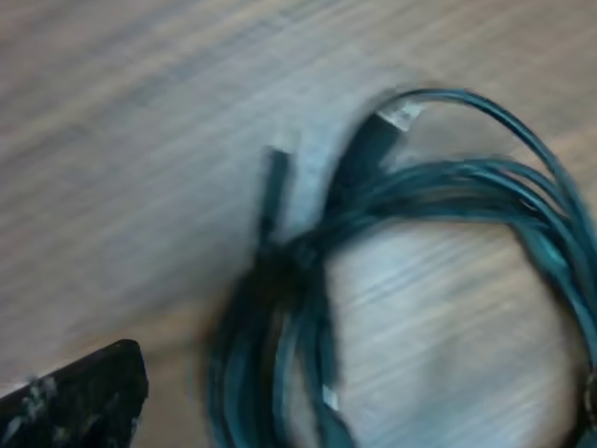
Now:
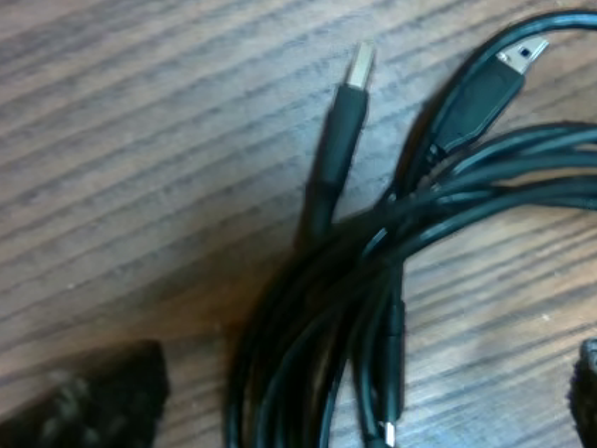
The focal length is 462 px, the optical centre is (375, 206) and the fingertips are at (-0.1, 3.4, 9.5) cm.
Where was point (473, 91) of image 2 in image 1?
[369, 143]
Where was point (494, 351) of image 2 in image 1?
[409, 335]
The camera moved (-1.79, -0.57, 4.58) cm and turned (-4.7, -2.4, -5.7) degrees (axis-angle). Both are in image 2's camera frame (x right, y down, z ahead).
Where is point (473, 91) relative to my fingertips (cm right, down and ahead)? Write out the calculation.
Match in image 1: (369, 143)
Lens distortion: small
Corrected for the turn = (369, 143) rotated by (4.7, 2.4, 5.7) degrees = (397, 105)
Parallax in x = 397 - 473 = -76 px
Pixels from centre = 397 - 375 = 22 px
Depth = (focal length * move right - pixels from centre * move ahead) / parallax = (462 * (-1.79) - 22 * 4.58) / (-76) = (-826.98 - 100.76) / (-76) = -927.74 / (-76) = 12.2 cm
Right of the camera = (x - centre x) * depth / focal length = (473 - 375) * 12.2 / 462 = 2.6 cm
Down from the camera = (y - centre y) * depth / focal length = (91 - 206) * 12.2 / 462 = -3.0 cm
Offset = (right, down, depth) - fingertips = (2.6, -3.0, 12.2) - (-0.1, 3.4, 9.5) = (2.7, -6.4, 2.7) cm
Is that point where the fingertips would close? no
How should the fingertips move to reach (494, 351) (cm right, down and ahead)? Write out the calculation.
Match in image 1: (409, 335)
Lens distortion: small
Corrected for the turn = (409, 335) rotated by (4.7, 2.4, 5.7) degrees = (417, 299)
Parallax in x = 417 - 494 = -77 px
Pixels from centre = 417 - 375 = 42 px
Depth = (focal length * move right - pixels from centre * move ahead) / parallax = (462 * (-1.79) - 42 * 4.58) / (-77) = (-826.98 - 192.36) / (-77) = -1019.34 / (-77) = 13.2 cm
Right of the camera = (x - centre x) * depth / focal length = (494 - 375) * 13.2 / 462 = 3.4 cm
Down from the camera = (y - centre y) * depth / focal length = (351 - 206) * 13.2 / 462 = 4.1 cm
Offset = (right, down, depth) - fingertips = (3.4, 4.1, 13.2) - (-0.1, 3.4, 9.5) = (3.5, 0.7, 3.7) cm
Is that point where the fingertips would close? no
